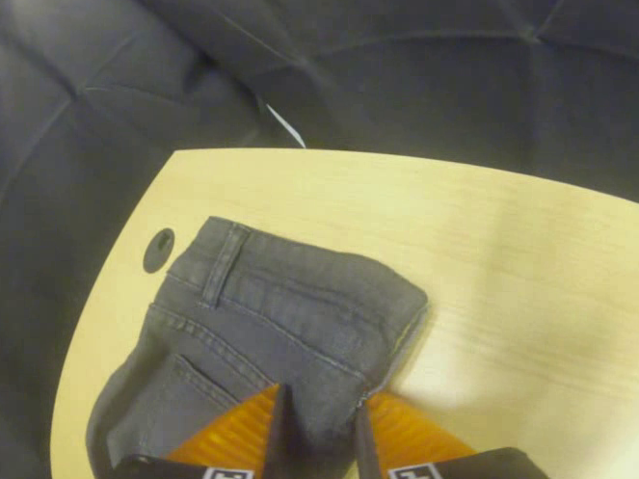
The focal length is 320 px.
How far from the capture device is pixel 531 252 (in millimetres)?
151

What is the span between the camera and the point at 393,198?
216mm

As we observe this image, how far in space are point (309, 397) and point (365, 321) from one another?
2.07 inches

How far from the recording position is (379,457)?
2.92 inches

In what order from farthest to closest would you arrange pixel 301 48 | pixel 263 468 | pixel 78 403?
pixel 301 48
pixel 78 403
pixel 263 468

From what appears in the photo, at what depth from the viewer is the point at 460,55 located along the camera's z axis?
324 mm

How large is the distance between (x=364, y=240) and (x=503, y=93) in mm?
366

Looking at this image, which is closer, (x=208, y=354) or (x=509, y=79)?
(x=208, y=354)

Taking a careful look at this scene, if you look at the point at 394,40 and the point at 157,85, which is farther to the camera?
the point at 157,85

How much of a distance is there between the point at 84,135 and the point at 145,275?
1.400 ft

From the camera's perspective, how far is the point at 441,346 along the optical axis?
14.6cm

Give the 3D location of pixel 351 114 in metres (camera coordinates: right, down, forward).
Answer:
(0.056, -0.254, 0.511)

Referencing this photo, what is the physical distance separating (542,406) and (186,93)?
2.510 feet

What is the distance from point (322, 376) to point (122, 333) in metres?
0.28

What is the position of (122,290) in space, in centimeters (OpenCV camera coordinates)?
(-25.7, 7.1, 34.3)

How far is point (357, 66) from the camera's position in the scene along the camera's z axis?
414mm

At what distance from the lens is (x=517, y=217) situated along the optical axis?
16.5cm

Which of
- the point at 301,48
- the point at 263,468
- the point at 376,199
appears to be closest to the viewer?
the point at 263,468

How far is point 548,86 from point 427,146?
0.26m

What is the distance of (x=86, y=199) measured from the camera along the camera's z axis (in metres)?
0.51

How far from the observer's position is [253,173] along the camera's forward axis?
316 millimetres

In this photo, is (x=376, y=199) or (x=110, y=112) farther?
(x=110, y=112)

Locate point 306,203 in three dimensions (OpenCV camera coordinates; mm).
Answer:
(-11, -33, 254)
